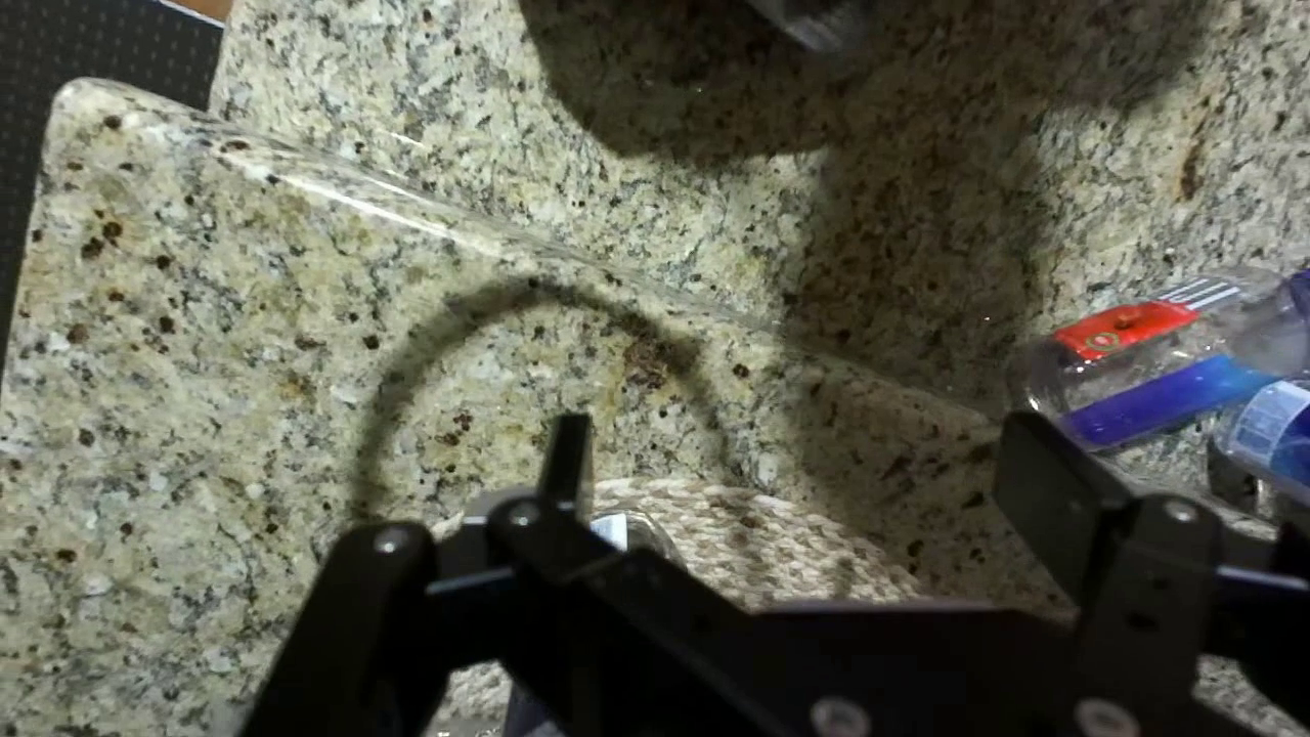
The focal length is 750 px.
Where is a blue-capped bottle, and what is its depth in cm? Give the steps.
Location: (1171, 356)
Edges: (1146, 297), (1191, 418)
Size in pixels = √((1191 - 1146)² + (418 - 297)²) = 129 px
True size ≈ 7.1 cm
Depth = focal length · true size / size in pixels = 750 · 7.1 / 129 = 41.3 cm
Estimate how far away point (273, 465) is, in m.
0.32
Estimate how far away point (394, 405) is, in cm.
31.4
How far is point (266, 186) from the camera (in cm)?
28.2
